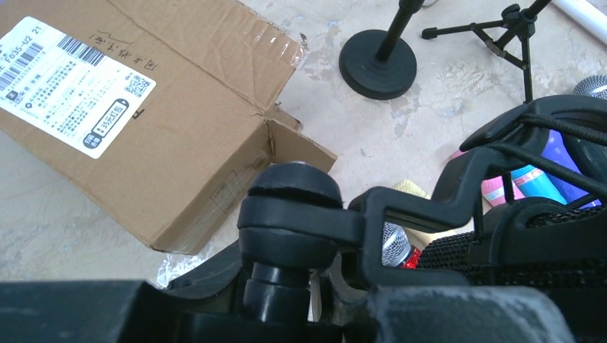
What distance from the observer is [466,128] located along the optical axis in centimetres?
42.3

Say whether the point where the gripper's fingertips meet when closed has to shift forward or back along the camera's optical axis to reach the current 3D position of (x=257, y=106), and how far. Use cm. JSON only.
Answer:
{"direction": "forward", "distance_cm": 9.7}

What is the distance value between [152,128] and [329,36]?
30.9 cm

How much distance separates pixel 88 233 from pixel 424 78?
46.5 centimetres

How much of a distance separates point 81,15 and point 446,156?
1.369 ft

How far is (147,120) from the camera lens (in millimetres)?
238

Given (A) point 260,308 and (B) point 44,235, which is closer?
(A) point 260,308

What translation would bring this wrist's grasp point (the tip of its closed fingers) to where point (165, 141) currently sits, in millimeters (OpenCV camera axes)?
(-101, -49, 87)

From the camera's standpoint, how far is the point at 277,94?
0.798 ft

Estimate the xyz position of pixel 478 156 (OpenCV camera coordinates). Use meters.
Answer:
(0.060, -0.006, 0.108)

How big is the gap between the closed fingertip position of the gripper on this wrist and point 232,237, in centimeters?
21.6

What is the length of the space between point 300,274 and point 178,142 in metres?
0.19

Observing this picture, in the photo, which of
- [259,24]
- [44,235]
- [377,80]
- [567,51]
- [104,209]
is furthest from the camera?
[567,51]

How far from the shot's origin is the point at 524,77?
427 mm

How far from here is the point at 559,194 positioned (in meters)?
0.37

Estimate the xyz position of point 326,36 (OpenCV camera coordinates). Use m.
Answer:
(0.028, -0.199, 0.448)

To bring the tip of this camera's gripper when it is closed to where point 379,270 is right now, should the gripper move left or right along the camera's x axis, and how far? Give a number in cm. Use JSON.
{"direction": "right", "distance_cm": 2.6}

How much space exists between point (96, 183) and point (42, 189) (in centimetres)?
18.5

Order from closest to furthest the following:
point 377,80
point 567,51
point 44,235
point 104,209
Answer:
point 104,209 < point 44,235 < point 377,80 < point 567,51

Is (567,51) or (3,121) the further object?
(567,51)

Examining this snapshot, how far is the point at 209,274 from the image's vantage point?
79mm

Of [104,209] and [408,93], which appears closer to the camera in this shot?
[104,209]

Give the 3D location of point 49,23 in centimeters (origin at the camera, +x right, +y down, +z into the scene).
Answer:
(-21.4, -12.4, 25.4)

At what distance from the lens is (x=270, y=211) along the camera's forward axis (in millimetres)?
78

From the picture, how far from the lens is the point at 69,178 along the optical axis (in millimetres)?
221

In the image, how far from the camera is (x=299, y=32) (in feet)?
1.46

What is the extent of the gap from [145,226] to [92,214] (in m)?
0.17
